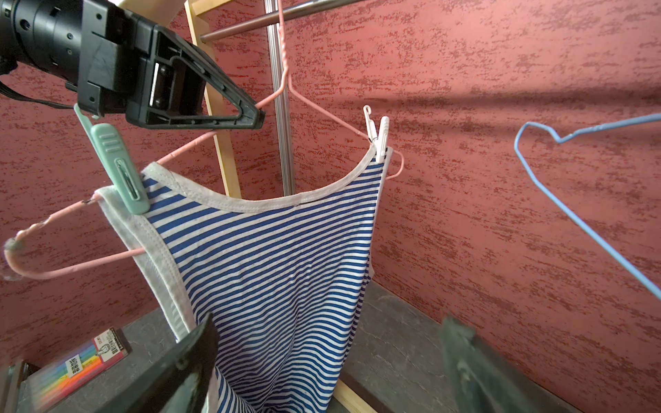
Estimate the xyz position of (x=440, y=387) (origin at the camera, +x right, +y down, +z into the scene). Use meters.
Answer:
(0.220, 0.332, 0.444)

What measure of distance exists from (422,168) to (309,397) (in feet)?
1.435

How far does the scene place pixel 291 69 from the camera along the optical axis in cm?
69.4

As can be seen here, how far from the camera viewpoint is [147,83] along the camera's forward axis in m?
0.162

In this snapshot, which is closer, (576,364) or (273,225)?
(273,225)

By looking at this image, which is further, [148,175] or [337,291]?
[337,291]

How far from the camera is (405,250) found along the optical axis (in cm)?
58.9

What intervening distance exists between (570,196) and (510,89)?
17.1 cm

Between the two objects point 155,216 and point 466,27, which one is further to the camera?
point 466,27

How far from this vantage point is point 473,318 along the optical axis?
509 mm

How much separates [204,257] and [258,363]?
161mm

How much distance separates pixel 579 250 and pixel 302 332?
433 mm

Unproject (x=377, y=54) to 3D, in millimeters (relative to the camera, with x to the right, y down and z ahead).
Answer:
(106, -289, 484)

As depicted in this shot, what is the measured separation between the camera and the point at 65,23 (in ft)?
0.508

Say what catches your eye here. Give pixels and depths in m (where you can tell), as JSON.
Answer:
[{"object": "mint clothespin", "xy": [119, 168], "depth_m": 0.162}, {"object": "pink wire hanger", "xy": [322, 110]}, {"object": "white clothespin", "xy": [381, 146], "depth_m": 0.317}]

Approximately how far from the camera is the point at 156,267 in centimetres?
19.2

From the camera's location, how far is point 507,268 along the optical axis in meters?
0.428

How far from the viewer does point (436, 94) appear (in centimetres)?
42.5
